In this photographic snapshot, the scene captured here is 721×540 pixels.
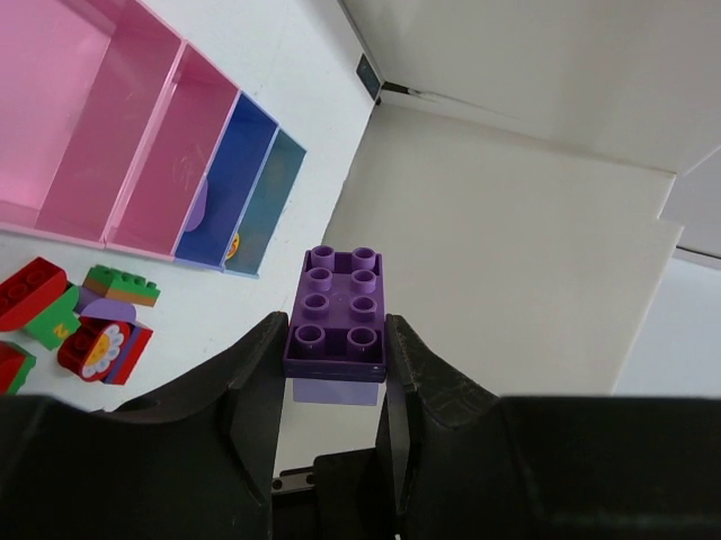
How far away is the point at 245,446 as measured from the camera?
0.090 meters

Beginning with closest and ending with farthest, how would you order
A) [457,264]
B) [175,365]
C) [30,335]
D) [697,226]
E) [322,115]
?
[30,335] < [175,365] < [322,115] < [457,264] < [697,226]

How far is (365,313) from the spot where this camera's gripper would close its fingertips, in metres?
0.011

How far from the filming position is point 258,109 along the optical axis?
42.8cm

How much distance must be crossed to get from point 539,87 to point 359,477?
615 mm

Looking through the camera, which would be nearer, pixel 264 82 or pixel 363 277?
pixel 363 277

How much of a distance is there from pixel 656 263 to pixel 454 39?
49.2 centimetres

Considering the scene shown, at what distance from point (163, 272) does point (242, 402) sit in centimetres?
45.2

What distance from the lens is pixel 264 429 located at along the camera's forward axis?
10.7 cm

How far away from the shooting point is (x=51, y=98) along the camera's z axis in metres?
0.321

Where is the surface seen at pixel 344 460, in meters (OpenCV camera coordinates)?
(-0.005, 0.115, 0.271)

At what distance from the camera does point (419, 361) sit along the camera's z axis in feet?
0.327

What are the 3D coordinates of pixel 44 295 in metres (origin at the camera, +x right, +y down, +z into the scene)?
(-0.242, 0.017, 0.344)

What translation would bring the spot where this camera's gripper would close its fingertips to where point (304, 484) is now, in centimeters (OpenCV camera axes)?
(-2.3, 10.9, 11.4)

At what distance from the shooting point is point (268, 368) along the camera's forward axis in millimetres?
113

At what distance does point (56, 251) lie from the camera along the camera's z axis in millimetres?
373

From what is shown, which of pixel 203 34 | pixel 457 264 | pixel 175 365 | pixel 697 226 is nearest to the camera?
pixel 203 34

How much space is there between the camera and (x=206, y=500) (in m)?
0.069

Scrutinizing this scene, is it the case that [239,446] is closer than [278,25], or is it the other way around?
[239,446]

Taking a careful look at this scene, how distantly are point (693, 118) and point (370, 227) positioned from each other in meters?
0.541

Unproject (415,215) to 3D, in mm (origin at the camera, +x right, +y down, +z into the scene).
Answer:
(125, -117, 878)

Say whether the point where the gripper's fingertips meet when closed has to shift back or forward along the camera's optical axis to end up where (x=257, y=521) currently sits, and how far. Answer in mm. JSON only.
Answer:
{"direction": "back", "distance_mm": 48}

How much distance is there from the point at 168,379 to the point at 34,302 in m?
0.262

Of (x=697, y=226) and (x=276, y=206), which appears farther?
(x=697, y=226)

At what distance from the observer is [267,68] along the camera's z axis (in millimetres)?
525

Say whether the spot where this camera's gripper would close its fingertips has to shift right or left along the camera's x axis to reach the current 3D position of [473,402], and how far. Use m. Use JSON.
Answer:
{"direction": "right", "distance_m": 0.026}

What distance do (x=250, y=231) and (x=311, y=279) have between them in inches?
15.96
